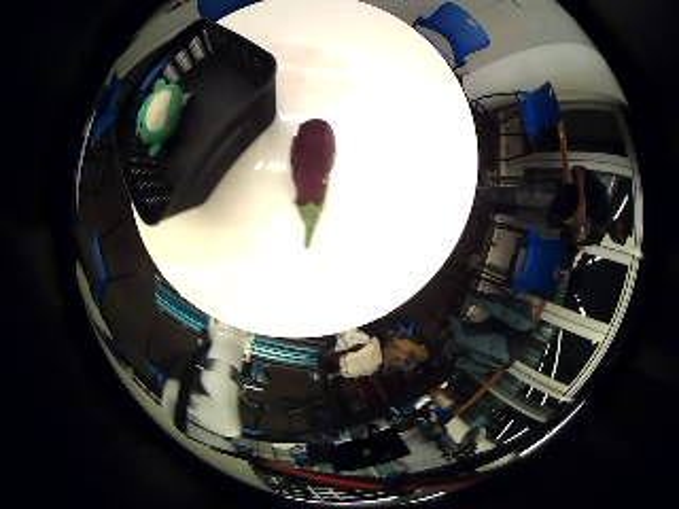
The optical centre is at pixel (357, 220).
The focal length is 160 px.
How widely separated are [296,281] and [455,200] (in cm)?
49.8

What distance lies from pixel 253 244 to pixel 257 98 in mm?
259

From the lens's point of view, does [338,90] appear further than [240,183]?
Yes

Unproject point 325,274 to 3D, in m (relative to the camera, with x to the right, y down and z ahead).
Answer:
(-0.073, 0.134, 0.335)

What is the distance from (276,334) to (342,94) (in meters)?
0.60

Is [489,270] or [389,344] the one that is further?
[489,270]

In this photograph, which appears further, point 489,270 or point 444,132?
point 489,270

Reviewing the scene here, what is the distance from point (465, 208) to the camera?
1.554 ft

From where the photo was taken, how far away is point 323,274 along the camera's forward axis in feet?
1.09

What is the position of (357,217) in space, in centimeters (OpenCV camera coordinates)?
(-0.2, 0.6, 34.7)

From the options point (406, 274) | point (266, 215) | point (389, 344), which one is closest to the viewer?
point (266, 215)

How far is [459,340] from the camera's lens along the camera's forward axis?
82.3cm

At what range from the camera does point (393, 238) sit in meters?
0.38

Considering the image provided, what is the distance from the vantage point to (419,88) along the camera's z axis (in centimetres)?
37.1

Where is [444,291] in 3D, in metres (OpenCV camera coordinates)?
(1.008, 0.904, 1.591)

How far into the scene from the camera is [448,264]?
1.54m

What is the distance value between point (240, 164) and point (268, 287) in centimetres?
26.1

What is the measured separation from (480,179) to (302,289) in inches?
87.35

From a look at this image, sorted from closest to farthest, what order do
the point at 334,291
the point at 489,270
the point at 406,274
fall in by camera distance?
the point at 334,291 → the point at 406,274 → the point at 489,270

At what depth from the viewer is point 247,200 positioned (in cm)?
26.9

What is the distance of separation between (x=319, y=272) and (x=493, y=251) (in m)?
2.64

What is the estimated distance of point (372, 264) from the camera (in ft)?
1.22

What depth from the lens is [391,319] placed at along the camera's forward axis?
1336mm
